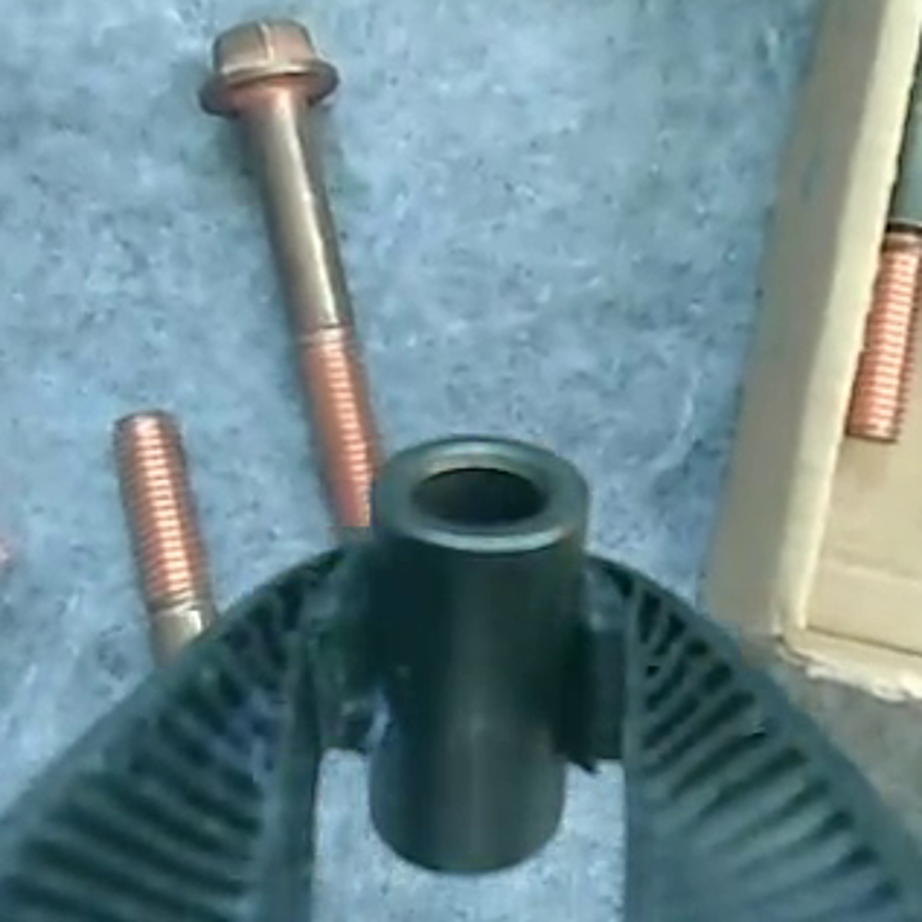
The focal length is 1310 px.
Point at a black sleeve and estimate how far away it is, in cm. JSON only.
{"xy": [478, 647], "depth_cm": 11.0}
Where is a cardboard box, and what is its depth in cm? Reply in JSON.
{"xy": [859, 196], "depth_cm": 15.2}
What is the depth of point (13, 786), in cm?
18.7
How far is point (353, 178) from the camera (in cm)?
20.3
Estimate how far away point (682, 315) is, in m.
0.202
